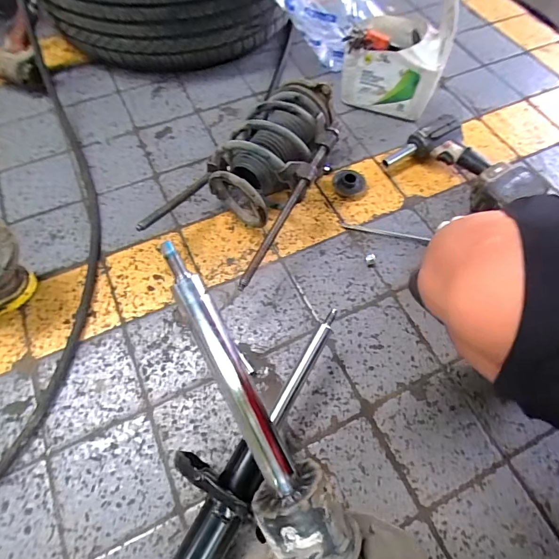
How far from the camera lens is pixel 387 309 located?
2.190 feet

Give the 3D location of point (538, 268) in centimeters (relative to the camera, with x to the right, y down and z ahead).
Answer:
(17.2, -0.7, 24.6)

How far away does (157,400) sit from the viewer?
1.951 feet

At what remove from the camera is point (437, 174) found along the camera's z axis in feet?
2.661

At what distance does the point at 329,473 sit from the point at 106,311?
1.527ft

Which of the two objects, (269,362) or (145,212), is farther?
(145,212)

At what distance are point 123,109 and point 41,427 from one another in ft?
2.539

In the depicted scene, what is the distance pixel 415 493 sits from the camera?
1.764 ft

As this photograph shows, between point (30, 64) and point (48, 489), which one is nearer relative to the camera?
point (48, 489)

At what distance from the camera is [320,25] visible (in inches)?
36.58

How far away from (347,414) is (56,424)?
0.454 metres

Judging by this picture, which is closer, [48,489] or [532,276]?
[532,276]

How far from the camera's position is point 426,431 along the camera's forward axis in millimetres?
576

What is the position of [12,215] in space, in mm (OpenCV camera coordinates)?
(-562, -134, 780)

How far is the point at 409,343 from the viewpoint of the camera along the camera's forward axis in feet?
2.096

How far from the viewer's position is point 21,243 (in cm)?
73.9

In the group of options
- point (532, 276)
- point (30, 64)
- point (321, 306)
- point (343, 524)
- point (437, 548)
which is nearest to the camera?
point (532, 276)

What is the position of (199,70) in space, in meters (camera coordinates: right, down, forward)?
(-0.222, -0.578, 1.026)

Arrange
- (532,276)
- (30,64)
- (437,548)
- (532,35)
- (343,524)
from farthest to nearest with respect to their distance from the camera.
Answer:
(532,35) > (30,64) > (437,548) > (343,524) > (532,276)

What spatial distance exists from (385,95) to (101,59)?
0.787 m

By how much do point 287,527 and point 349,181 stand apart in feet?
2.141

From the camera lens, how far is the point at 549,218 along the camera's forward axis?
0.269 metres

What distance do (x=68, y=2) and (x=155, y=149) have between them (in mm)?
467
